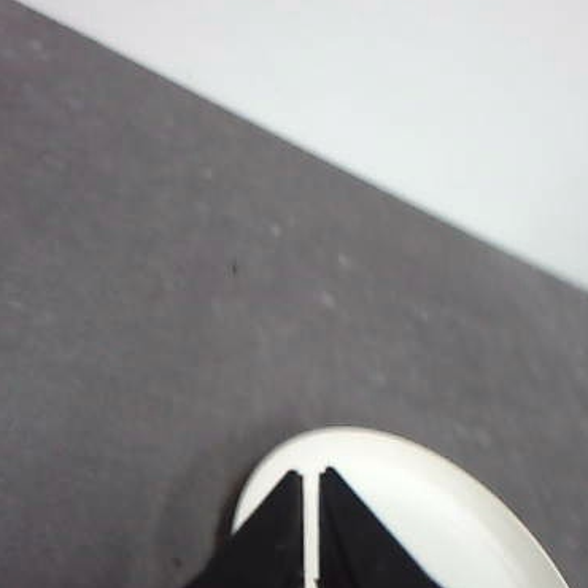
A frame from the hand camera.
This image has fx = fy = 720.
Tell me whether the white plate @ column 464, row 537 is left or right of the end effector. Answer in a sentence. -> From the hand's current position, the white plate @ column 464, row 537 is to the right.
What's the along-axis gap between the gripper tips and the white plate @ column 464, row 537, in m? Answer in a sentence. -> The axial distance from the jaws to the white plate @ column 464, row 537 is 0.229 metres.
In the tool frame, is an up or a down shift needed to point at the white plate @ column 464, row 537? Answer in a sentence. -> In the gripper's frame, the vertical direction toward the white plate @ column 464, row 537 is down.
